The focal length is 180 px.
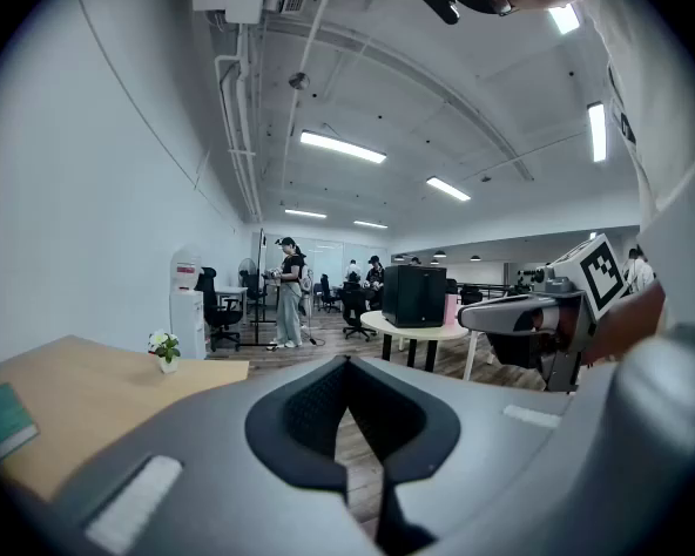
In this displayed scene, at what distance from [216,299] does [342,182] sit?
3.83m

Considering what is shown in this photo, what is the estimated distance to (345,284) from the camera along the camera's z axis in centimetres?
283.0

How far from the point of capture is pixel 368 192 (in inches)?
182.61

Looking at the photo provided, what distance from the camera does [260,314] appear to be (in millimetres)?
3750

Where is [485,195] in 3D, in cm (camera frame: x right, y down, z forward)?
(359.1, -213.5, 370.5)

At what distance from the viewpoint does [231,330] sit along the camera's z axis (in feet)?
8.18

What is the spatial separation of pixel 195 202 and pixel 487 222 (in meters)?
5.87

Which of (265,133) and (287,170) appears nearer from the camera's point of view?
(265,133)

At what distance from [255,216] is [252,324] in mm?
2905

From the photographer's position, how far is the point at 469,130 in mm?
2013

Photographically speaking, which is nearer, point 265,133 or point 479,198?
point 265,133

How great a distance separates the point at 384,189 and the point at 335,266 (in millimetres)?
2551

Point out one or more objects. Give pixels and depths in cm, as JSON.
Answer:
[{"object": "person", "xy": [289, 295], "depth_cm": 229.3}]

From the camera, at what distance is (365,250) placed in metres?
5.35

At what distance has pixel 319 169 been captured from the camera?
3.68 metres

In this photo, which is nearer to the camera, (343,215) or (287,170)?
(287,170)

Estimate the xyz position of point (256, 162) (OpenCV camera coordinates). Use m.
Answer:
(-1.716, -2.193, 2.782)

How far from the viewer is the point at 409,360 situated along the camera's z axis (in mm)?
1734
